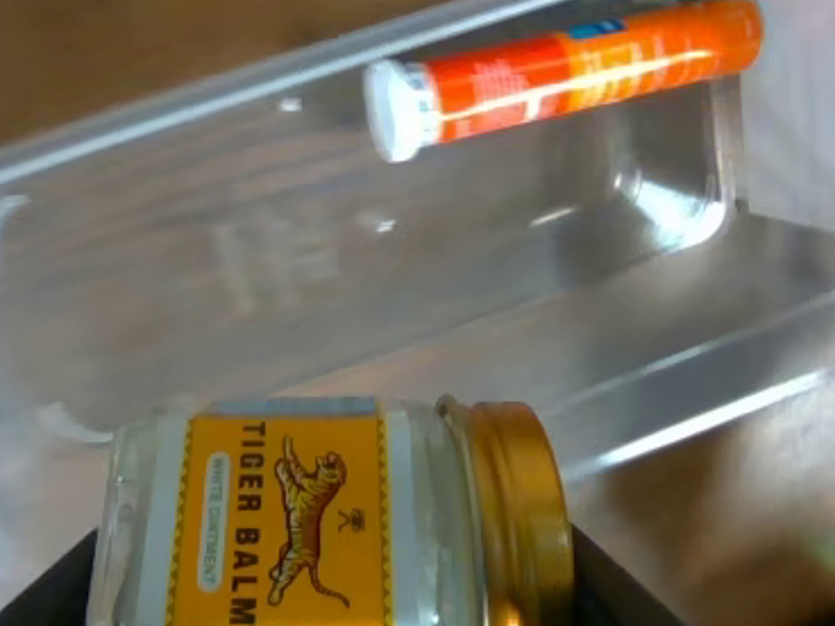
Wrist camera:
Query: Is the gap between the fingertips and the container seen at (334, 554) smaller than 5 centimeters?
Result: yes
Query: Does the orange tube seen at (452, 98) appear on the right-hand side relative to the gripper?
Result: yes
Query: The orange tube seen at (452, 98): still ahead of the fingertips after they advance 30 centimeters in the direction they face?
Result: no
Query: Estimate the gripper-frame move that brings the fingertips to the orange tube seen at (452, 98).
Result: right 3.7 centimeters / up 2.6 centimeters / forward 17.7 centimeters
